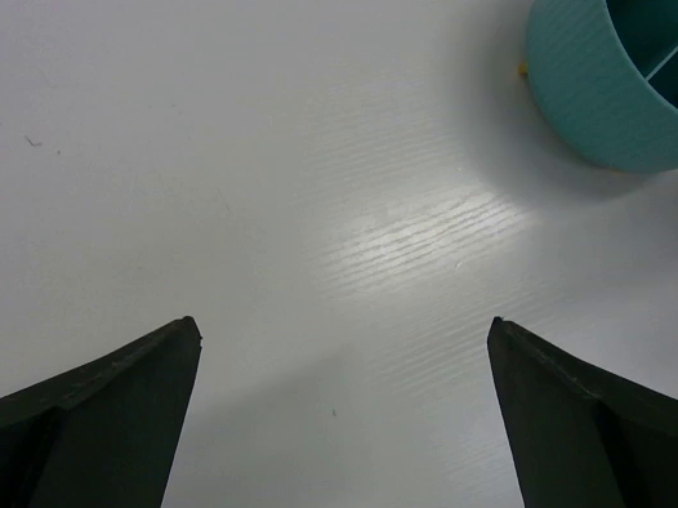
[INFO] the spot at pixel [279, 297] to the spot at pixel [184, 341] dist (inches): 5.6
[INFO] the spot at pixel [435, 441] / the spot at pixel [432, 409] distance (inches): 0.7
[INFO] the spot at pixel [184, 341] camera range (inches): 5.6
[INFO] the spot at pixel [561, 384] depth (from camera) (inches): 3.7
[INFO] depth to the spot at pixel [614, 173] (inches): 12.6
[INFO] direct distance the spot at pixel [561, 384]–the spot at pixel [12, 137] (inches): 11.7
